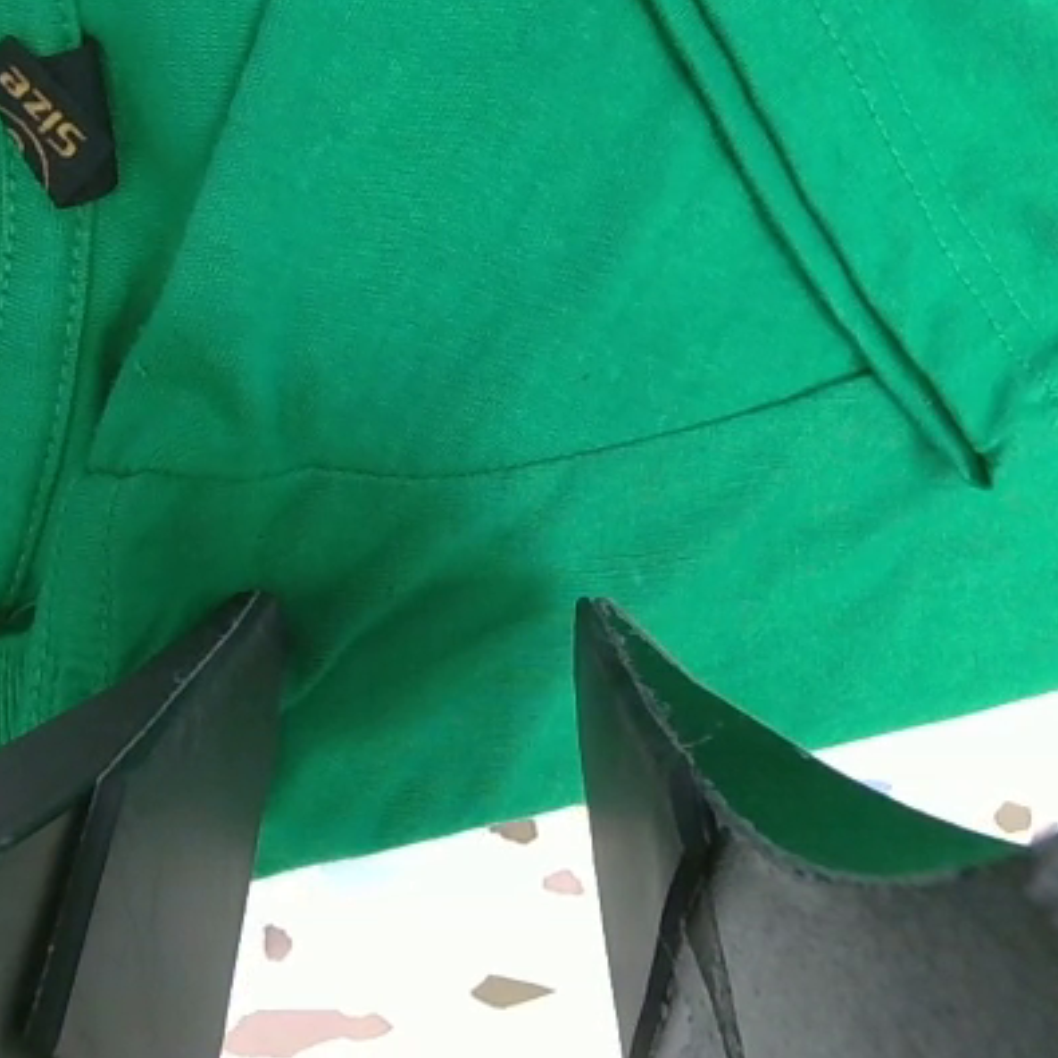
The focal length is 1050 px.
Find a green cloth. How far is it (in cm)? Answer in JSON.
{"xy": [751, 220], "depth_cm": 16.0}
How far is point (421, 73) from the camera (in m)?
0.14
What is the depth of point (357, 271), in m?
0.14
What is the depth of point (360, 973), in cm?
18.2
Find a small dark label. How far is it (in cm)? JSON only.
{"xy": [49, 100], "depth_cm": 11.9}
